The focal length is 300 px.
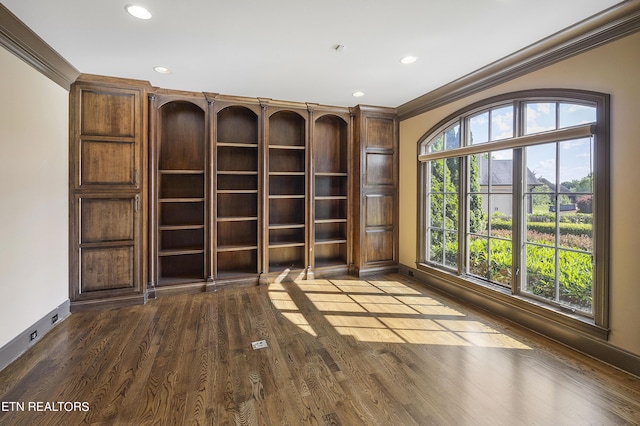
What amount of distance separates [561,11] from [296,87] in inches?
106

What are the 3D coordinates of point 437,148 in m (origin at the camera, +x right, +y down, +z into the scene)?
(1.69, -0.93, 4.37)

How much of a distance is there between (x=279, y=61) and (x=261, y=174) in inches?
67.5

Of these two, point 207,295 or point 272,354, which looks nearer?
point 272,354

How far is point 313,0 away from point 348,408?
108 inches

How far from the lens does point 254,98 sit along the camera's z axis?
4.38 metres

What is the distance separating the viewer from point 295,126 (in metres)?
4.96

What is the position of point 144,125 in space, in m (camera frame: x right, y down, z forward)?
(-2.16, -1.07, 3.74)

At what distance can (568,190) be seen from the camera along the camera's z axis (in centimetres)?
276

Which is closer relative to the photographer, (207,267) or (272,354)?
(272,354)

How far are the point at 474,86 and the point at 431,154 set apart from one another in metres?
1.00

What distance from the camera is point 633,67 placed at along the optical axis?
2246mm

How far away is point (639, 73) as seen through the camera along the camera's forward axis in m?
2.22

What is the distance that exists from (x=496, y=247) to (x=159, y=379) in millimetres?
3538

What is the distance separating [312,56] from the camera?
3010mm

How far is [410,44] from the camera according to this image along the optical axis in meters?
2.76

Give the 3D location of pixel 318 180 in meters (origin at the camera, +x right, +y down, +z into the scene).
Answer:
(-0.03, -0.55, 5.12)

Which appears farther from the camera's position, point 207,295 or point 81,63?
point 207,295

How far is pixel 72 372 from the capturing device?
7.63ft

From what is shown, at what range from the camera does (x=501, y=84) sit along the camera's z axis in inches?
129

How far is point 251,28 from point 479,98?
8.69 feet

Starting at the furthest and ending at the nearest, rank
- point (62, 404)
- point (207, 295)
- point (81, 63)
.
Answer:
point (207, 295)
point (81, 63)
point (62, 404)

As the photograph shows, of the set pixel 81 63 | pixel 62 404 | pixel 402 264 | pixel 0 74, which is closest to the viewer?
pixel 62 404
